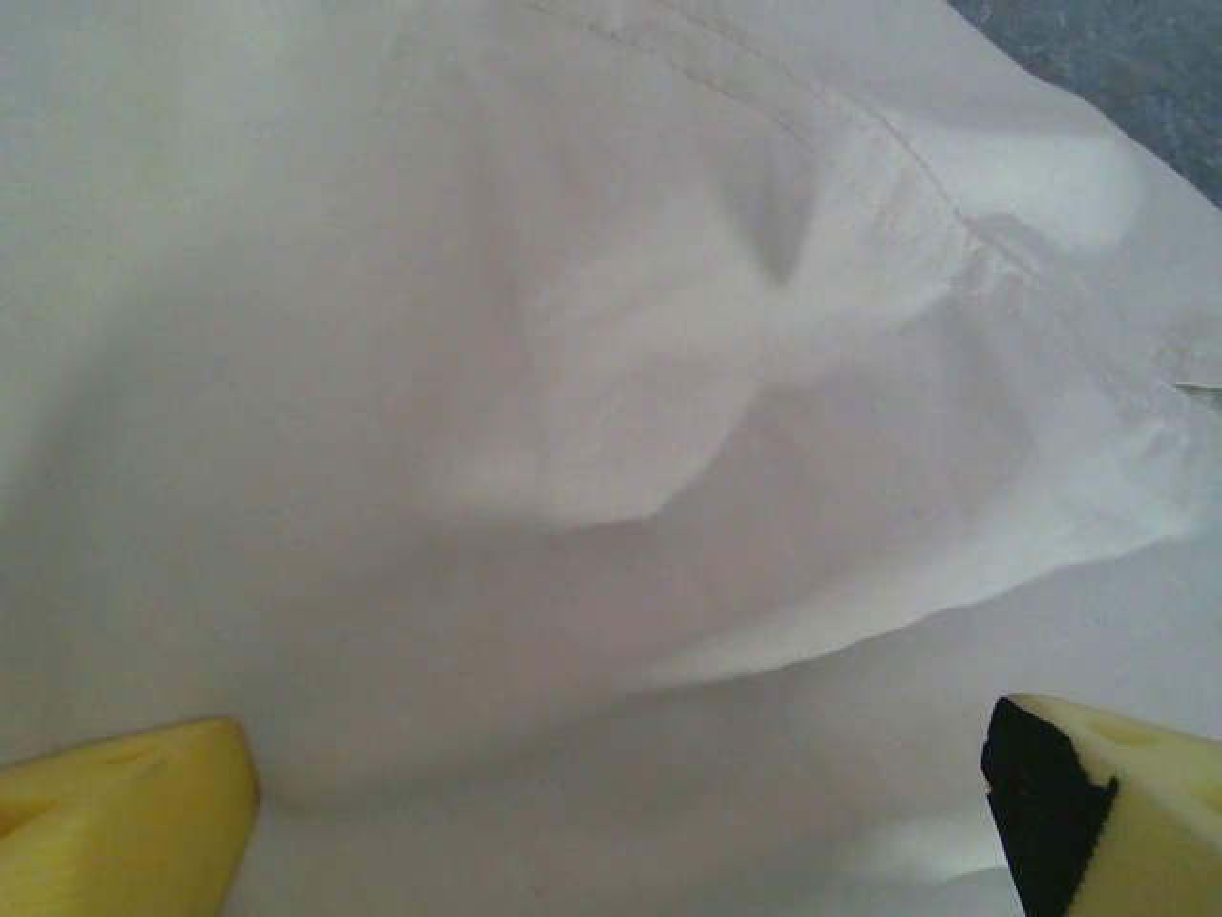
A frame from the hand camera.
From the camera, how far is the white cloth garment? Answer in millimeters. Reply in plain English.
115mm, roughly.

